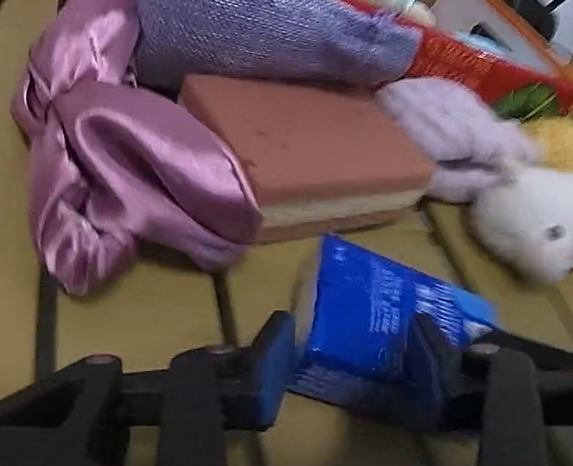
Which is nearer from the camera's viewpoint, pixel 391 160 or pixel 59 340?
pixel 59 340

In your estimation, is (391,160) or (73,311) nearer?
(73,311)

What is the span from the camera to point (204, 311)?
0.595 ft

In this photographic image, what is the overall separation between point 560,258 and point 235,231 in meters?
0.162

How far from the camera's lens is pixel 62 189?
0.150 metres

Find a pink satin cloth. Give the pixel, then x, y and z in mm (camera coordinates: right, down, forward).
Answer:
(114, 156), at (-51, -21, 155)

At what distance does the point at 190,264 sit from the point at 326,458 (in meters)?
0.081

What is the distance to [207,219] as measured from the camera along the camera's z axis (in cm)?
16.4

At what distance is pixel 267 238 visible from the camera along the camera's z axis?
0.212m

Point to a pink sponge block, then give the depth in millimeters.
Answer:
(313, 156), 211 millimeters

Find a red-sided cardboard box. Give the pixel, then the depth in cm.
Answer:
(474, 54), 28.8 cm

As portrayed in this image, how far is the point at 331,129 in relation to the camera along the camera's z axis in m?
0.230

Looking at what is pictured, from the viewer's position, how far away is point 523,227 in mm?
242

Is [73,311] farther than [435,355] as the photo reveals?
Yes

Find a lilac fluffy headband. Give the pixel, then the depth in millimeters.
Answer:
(452, 134), 256 millimeters

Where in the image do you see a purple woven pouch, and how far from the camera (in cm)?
(254, 17), 20.7 cm

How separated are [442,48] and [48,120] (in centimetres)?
21.5

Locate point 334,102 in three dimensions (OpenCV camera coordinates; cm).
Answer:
(2.2, -6.0, 24.7)

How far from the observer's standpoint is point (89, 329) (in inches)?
6.26

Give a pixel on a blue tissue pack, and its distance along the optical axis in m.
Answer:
(379,325), 0.160 m

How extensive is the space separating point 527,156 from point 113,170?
0.221 meters

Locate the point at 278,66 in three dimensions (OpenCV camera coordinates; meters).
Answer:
(-0.004, -0.071, 0.228)

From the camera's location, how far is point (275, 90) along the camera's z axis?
23.4cm
